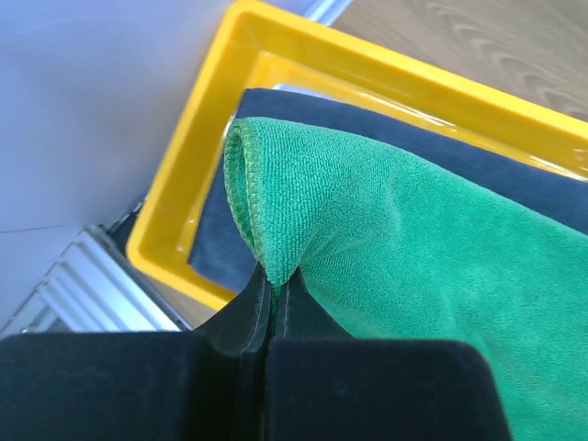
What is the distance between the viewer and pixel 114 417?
29mm

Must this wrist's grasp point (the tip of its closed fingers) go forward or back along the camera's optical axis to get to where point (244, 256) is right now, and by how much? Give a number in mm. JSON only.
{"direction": "forward", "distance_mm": 110}

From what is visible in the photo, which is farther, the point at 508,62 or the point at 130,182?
the point at 130,182

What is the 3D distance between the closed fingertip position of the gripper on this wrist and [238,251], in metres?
0.117

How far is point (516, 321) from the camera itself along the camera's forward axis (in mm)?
184

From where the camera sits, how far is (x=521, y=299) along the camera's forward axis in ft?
0.610

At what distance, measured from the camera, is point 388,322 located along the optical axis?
17.1 cm

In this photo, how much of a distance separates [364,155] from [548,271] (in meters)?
0.120

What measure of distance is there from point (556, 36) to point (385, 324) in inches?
12.57

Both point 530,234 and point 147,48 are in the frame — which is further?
point 147,48

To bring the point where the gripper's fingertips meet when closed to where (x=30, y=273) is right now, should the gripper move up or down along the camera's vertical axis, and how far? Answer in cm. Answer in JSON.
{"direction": "down", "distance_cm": 3.0}

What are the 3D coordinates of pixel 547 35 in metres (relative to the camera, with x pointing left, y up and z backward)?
(-0.223, 0.168, -0.316)

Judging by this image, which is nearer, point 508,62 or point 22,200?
point 22,200

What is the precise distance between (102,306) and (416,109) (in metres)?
0.375

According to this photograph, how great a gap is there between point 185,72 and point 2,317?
0.318 metres

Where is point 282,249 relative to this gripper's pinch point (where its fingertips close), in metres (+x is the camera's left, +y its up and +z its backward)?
(-0.002, 0.011, 0.032)

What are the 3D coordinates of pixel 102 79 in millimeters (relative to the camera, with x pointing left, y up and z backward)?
(138, 104, -254)

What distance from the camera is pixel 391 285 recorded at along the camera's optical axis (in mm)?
171

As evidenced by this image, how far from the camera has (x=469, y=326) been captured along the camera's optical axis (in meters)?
0.182

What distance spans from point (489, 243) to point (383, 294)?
6.7 centimetres

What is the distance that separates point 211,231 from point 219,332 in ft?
0.642

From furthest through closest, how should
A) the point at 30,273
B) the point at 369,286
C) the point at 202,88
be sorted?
the point at 30,273
the point at 202,88
the point at 369,286

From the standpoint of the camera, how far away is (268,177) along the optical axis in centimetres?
12.5

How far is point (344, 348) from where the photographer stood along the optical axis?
0.033 metres

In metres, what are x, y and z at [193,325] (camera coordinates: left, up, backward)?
(0.107, -0.104, -0.372)

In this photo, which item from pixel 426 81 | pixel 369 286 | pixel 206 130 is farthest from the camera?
pixel 206 130

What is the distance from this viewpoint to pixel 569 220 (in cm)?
21.2
